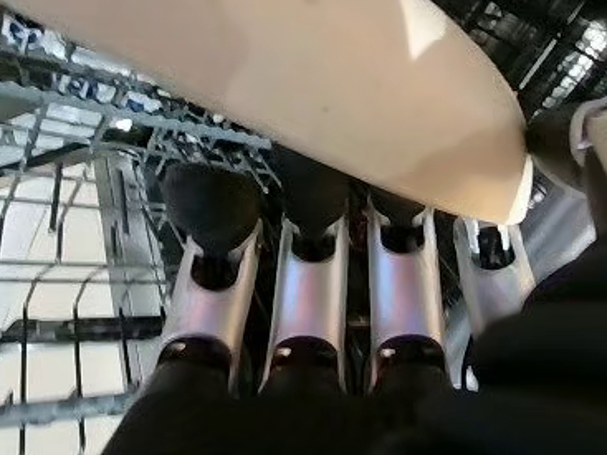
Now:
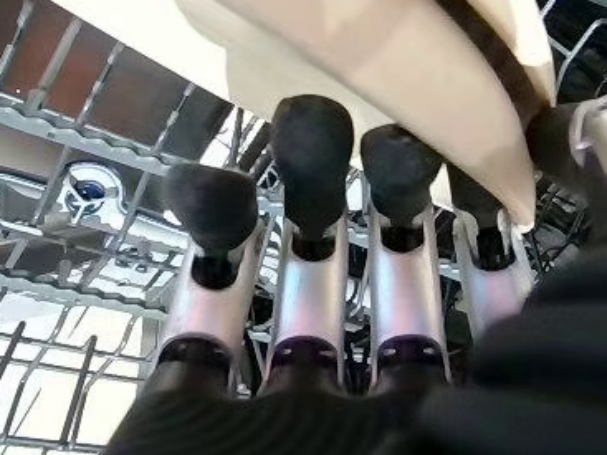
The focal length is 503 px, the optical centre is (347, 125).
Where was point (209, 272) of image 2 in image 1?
on the gripper
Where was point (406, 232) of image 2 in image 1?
on the gripper
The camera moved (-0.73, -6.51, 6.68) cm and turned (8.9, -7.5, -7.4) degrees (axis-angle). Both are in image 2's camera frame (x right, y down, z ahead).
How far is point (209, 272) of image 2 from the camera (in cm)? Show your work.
In image 1: it moves with the camera, so can't triangulate
Depth ≈ 9.9 cm
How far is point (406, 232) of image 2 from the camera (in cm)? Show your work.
In image 1: it moves with the camera, so can't triangulate
Depth ≈ 10.7 cm
